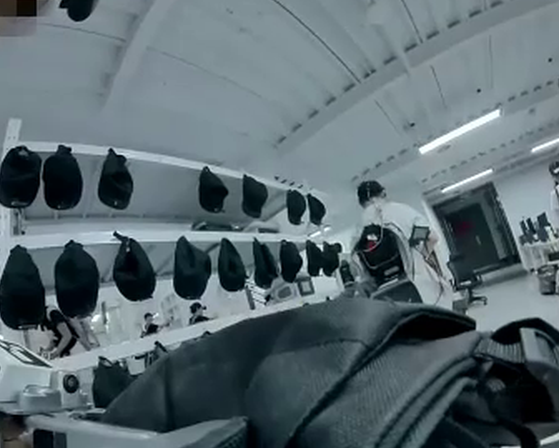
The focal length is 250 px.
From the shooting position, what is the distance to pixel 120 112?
1926 mm

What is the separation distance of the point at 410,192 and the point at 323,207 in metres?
3.68

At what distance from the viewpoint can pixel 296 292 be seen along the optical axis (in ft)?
5.89

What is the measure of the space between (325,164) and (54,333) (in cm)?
391.5

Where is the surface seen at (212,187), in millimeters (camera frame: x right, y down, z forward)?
(-333, -190, 1264)

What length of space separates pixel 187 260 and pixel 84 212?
2.727ft

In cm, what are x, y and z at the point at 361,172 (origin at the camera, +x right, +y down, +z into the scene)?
(142.1, -93.4, 441.5)

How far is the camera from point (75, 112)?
5.564 feet

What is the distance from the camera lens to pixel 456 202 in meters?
4.97

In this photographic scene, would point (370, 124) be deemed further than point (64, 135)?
Yes

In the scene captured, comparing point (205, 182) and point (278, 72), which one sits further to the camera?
point (278, 72)

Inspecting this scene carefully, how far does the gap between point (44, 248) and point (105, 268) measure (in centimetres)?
38.3

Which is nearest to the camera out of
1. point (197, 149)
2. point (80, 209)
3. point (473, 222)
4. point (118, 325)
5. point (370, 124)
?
point (118, 325)

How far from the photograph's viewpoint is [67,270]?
61.9 cm

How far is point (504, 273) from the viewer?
4.34 metres

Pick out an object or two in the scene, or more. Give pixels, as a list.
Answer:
- backpack [360,387]

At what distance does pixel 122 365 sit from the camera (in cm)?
64.3

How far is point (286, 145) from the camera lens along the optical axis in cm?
303.5
